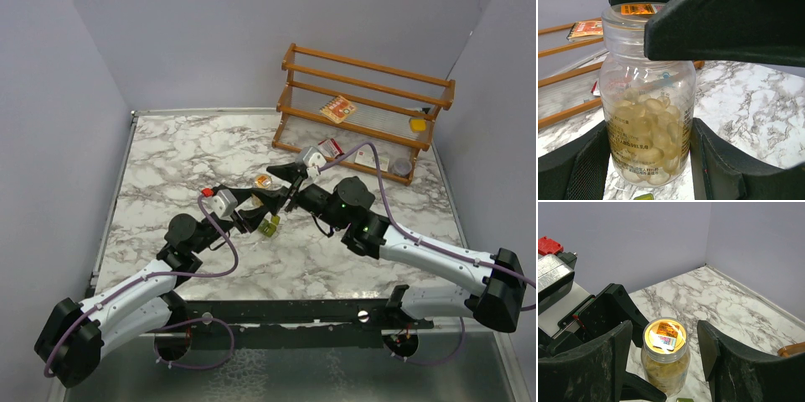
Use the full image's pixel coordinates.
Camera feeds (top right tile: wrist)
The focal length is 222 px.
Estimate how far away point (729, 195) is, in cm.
6.6
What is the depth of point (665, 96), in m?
0.098
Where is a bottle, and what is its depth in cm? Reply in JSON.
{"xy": [632, 65], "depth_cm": 9.2}
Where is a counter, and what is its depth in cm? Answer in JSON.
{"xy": [773, 127], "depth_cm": 49.2}
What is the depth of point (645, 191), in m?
0.374
